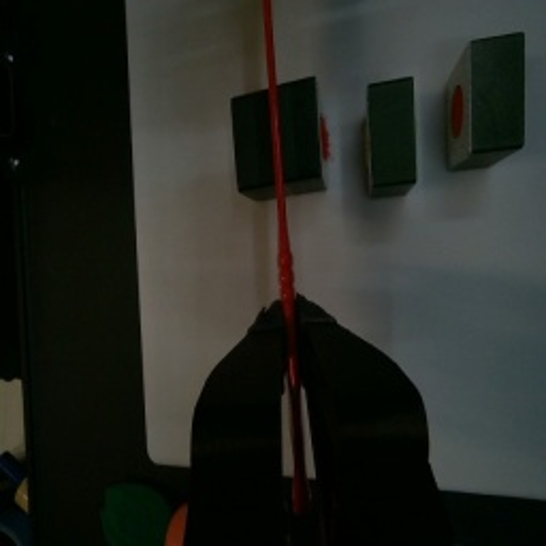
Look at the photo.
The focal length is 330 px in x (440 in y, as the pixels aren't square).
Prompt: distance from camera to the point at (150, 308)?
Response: 23.7 centimeters

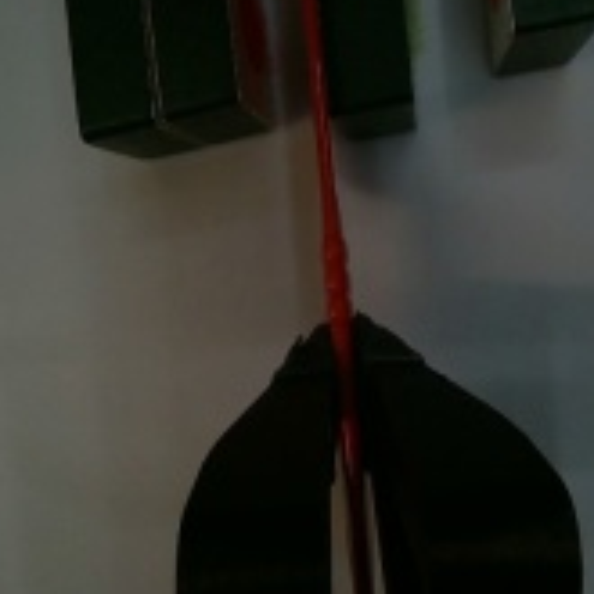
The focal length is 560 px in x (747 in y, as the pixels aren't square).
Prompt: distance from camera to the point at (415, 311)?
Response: 17.1 centimeters

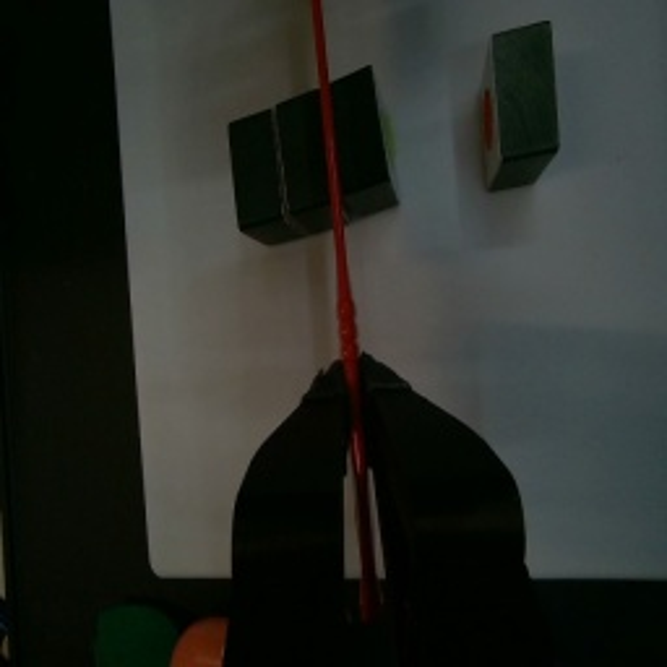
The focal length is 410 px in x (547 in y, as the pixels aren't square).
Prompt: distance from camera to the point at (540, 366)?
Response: 18.7 centimeters

